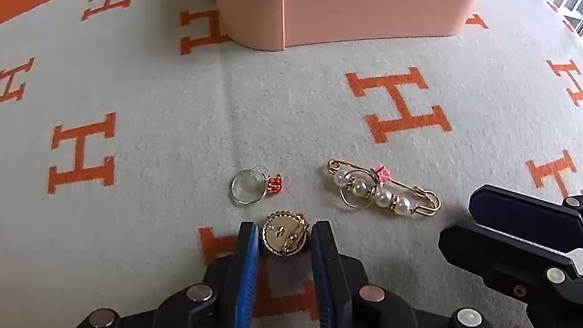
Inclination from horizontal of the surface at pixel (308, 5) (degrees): 89
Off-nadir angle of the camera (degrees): 25
